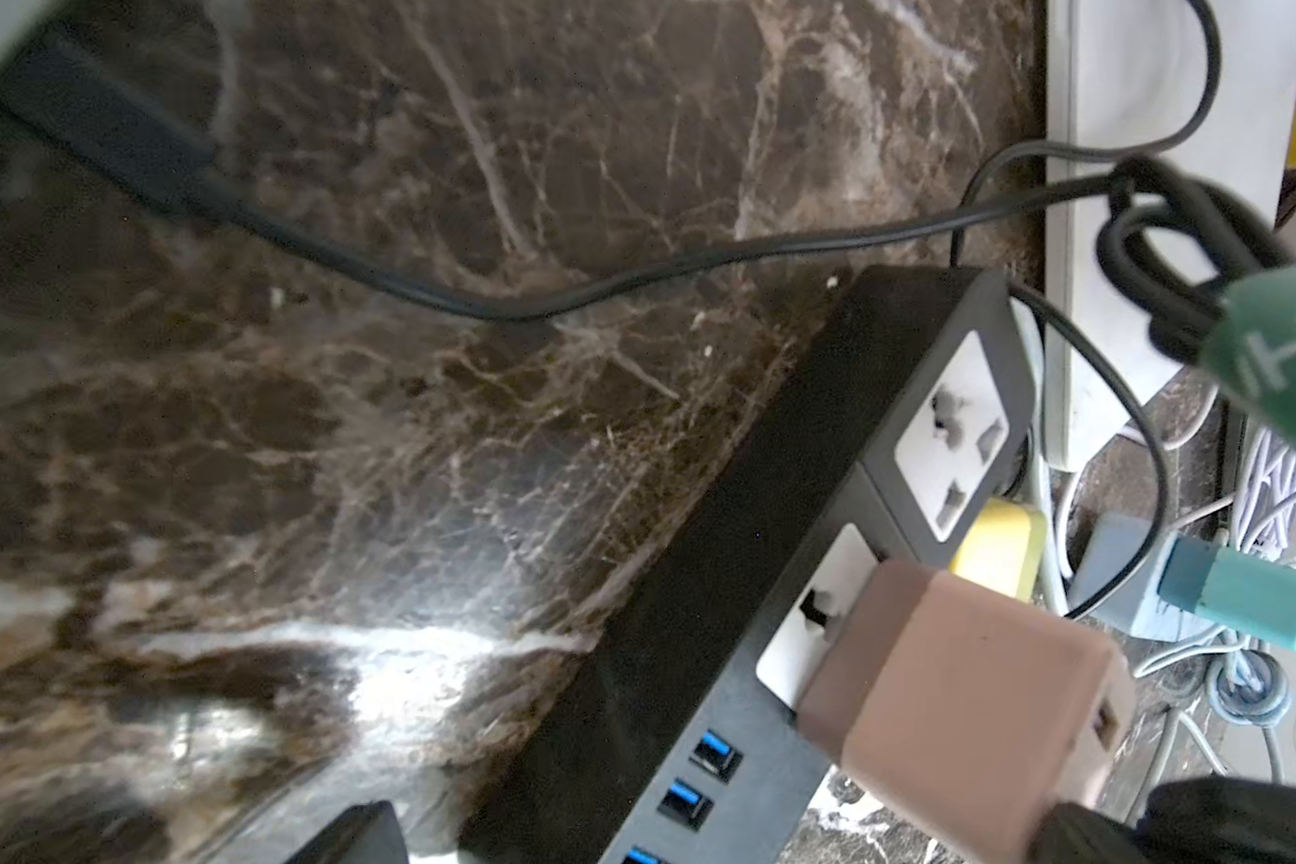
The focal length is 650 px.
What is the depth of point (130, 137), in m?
0.068
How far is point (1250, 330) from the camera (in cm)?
8.2
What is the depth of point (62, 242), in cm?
7.3
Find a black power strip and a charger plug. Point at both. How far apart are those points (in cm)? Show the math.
Black power strip: at (633, 827), depth ~ 10.9 cm
Charger plug: at (966, 699), depth ~ 11.0 cm
Difference across the image ~ 6.0 cm
Depth difference = 11.0 - 10.9 = 0.1 cm
Straight-line distance = sqrt(difference across the image**2 + depth difference**2) = sqrt(6.0**2 + 0.1**2) = 6.0 cm
